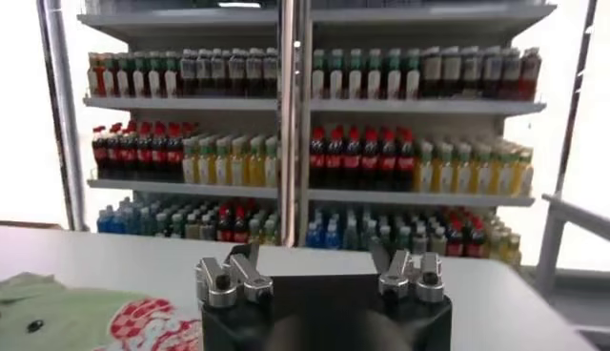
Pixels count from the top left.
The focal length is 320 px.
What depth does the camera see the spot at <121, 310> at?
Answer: 347 mm.
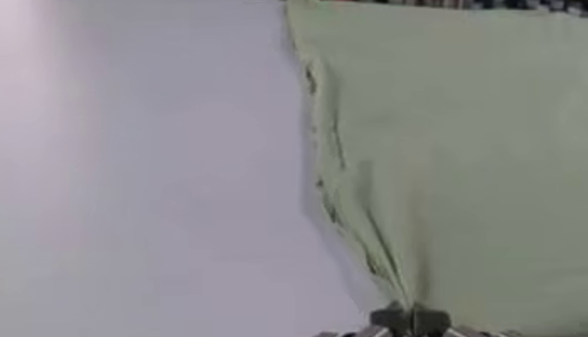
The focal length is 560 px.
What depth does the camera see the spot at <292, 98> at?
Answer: 395 mm.
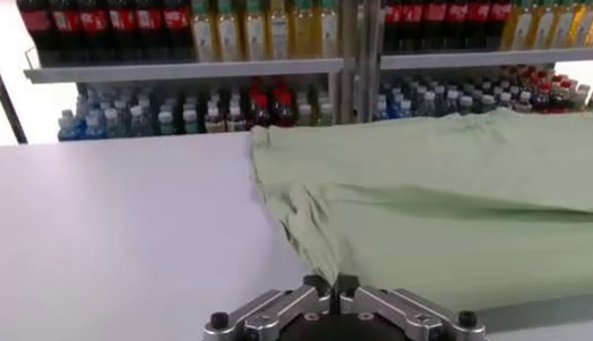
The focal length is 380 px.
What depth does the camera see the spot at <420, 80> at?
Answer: 1386 mm.
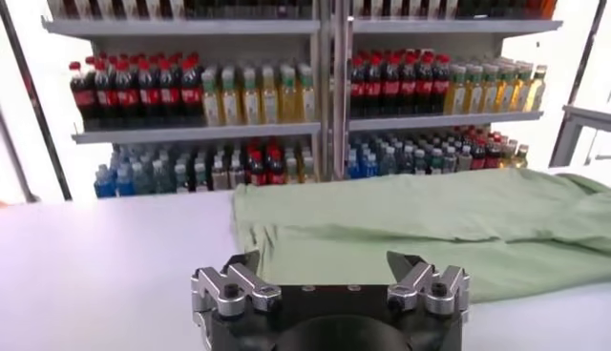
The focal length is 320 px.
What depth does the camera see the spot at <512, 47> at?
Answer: 1543 mm.
